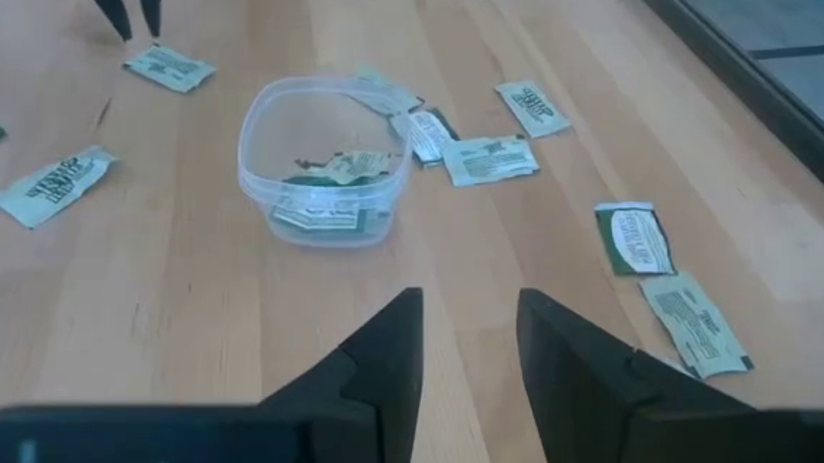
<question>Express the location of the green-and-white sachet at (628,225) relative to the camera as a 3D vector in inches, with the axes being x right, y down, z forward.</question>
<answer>(4.9, -0.3, 11.2)</answer>
